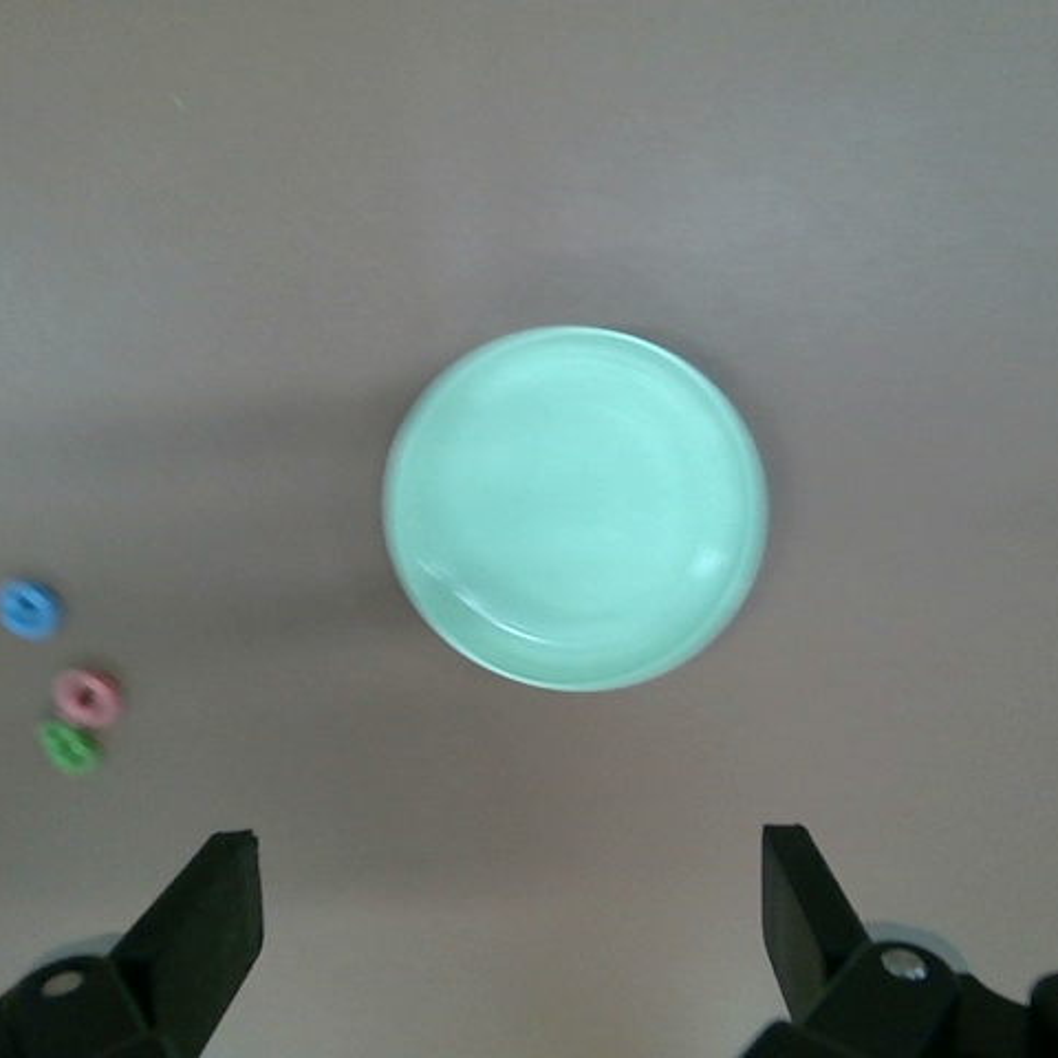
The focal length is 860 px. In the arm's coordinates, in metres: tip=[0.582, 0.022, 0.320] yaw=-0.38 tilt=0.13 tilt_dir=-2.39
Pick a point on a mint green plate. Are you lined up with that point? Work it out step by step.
Mint green plate: pixel (578, 497)
Going straight down, the gripper lands at: (574, 504)
Gap right in the image: about 0.003 m
Gap up in the image: about 0.004 m
Image right, in the arm's axes = (cos(yaw), sin(yaw)) = (cos(-0.38), sin(-0.38)) = (0.929, -0.371)
Image up, in the arm's axes = (-sin(yaw), cos(yaw)) = (0.371, 0.929)
Move = gap right * image right + gap up * image up = 0.003 * (0.929, -0.371) + 0.004 * (0.371, 0.929) = (0.004, 0.003) m
Goal = tip + move = (0.582, 0.022) + (0.004, 0.003) = (0.586, 0.025) m
Distance to move = sqrt(0.004^2 + 0.003^2) = 0.005 m
Lined up (within 0.02 m)? 0.005 < 0.02, so yes
